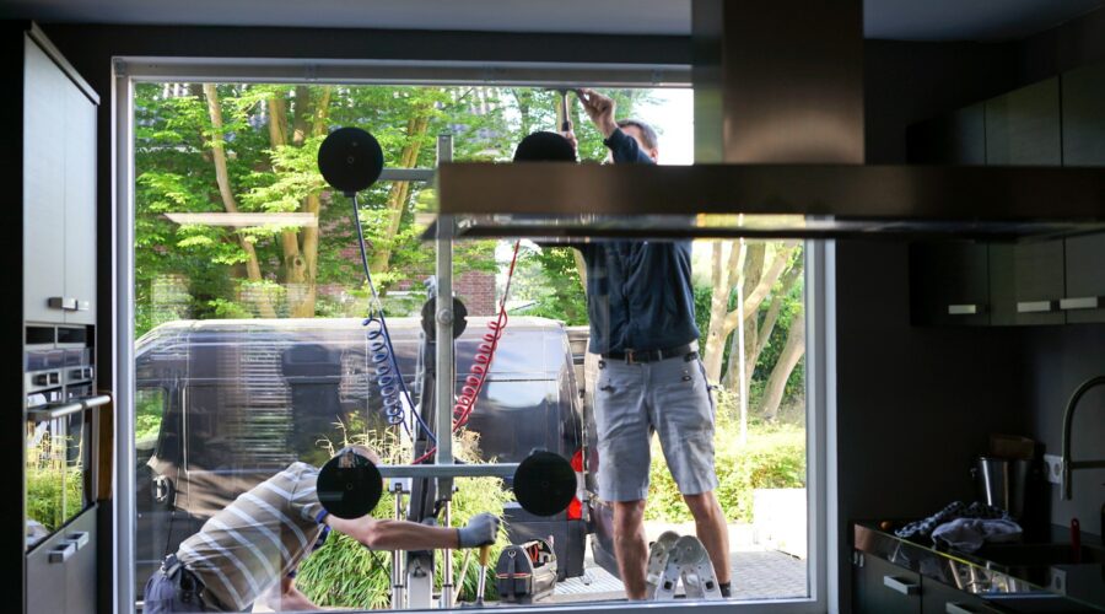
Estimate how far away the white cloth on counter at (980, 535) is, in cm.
372.3
